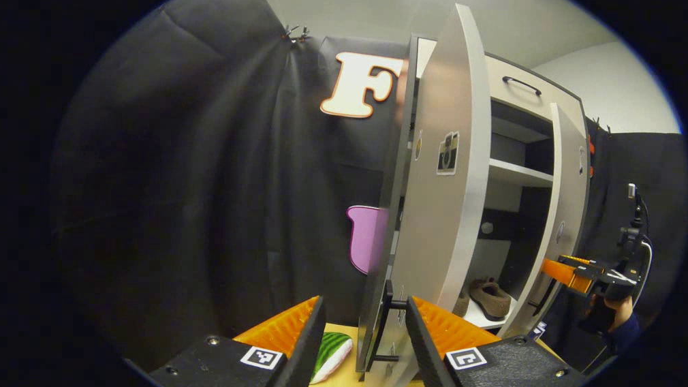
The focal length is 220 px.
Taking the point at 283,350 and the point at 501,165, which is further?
the point at 501,165

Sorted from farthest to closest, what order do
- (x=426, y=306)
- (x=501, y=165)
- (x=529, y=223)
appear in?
1. (x=529, y=223)
2. (x=501, y=165)
3. (x=426, y=306)

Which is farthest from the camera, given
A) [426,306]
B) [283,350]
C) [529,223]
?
[529,223]

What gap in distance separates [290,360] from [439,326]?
0.266 ft

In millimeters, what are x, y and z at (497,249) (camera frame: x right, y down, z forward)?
(537, 222, 605)

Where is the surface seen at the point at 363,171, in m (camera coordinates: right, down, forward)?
(0.058, -0.077, 0.656)

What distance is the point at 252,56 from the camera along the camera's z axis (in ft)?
1.575

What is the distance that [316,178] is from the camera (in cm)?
67.0

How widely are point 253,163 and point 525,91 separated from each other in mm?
712

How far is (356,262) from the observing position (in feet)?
2.214

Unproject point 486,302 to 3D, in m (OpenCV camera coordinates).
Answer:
(0.392, 0.346, 0.443)

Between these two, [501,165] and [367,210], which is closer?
[501,165]

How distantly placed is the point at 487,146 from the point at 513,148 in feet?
2.232

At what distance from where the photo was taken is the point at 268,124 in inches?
23.40

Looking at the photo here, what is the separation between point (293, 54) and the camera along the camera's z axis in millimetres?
660

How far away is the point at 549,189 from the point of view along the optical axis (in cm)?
44.2

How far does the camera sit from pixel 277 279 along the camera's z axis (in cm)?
64.3

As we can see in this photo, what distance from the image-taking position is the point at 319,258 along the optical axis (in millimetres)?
683

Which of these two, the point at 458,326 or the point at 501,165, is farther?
the point at 501,165

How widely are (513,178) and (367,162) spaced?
0.430m

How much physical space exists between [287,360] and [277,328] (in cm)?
3.1

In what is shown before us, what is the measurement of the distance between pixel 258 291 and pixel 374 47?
40.78 inches

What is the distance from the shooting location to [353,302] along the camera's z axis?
2.272 ft
